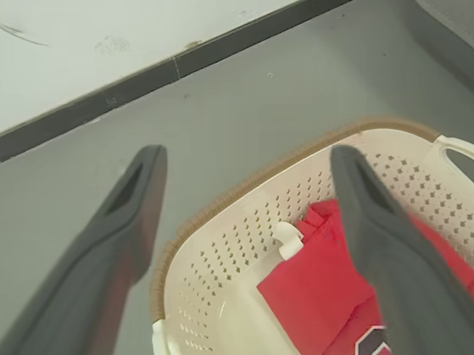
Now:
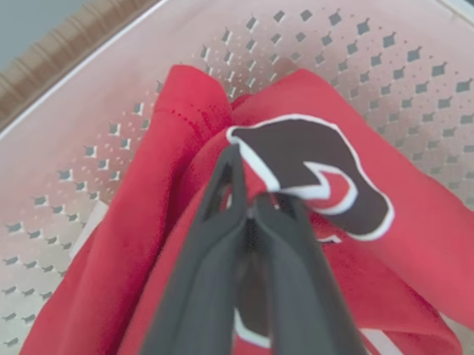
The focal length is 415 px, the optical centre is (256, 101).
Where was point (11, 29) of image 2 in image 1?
[242, 128]
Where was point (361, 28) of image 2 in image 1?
[415, 169]
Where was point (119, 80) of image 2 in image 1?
[310, 169]
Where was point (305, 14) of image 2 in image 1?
[390, 157]
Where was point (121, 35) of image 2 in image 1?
[317, 154]
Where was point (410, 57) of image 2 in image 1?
[437, 187]
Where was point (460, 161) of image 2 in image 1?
[461, 248]
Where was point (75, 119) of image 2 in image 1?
[293, 179]
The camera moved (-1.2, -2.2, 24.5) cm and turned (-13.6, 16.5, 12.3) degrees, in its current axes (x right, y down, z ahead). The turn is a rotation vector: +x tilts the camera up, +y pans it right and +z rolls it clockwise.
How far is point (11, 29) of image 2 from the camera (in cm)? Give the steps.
In image 1: (242, 128)
Lens distortion: small
With the camera's turn undone = (242, 128) rotated by (13.6, -16.5, -12.3) degrees = (113, 44)
Disparity in x = 113 − 11 = 102 px
Pixels from centre = 113 − 256 = -143 px
Depth = (focal length × move right − pixels from centre × move ahead) / disparity = (415 × (-1.2) − (-143) × 24.5) / 102 = (-498 − (-3503.5)) / 102 = 3005.5 / 102 = 29.5 cm
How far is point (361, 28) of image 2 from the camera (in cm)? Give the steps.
In image 1: (415, 169)
Lens distortion: small
With the camera's turn undone = (415, 169) rotated by (13.6, -16.5, -12.3) degrees = (288, 48)
Disparity in x = 288 − 361 = -73 px
Pixels from centre = 288 − 256 = 32 px
Depth = (focal length × move right − pixels from centre × move ahead) / disparity = (415 × (-1.2) − 32 × 24.5) / (-73) = (-498 − 784) / (-73) = -1282 / (-73) = 17.6 cm
